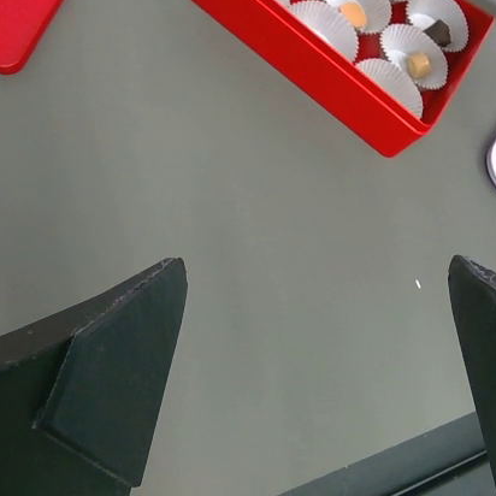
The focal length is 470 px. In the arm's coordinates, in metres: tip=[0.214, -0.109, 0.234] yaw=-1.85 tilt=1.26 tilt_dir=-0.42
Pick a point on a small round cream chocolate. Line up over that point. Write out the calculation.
Small round cream chocolate: pixel (418, 63)
Going straight down, the gripper lands at: (204, 333)
Gap right in the picture ≈ 0.186 m
Gap up in the picture ≈ 0.269 m
Picture right, in the arm's axes = (cos(yaw), sin(yaw)) = (cos(-1.85), sin(-1.85)) = (-0.276, -0.961)
Picture up, in the arm's axes = (-sin(yaw), cos(yaw)) = (0.961, -0.276)
Move = gap right × picture right + gap up × picture up = 0.186 × (-0.276, -0.961) + 0.269 × (0.961, -0.276) = (0.207, -0.253) m
New position = tip + move = (0.214, -0.109) + (0.207, -0.253) = (0.421, -0.362) m
Length of the move = √(0.207² + (-0.253)²) = 0.327 m
Already lined up (within 0.02 m)? 0.327 ≥ 0.02, so no
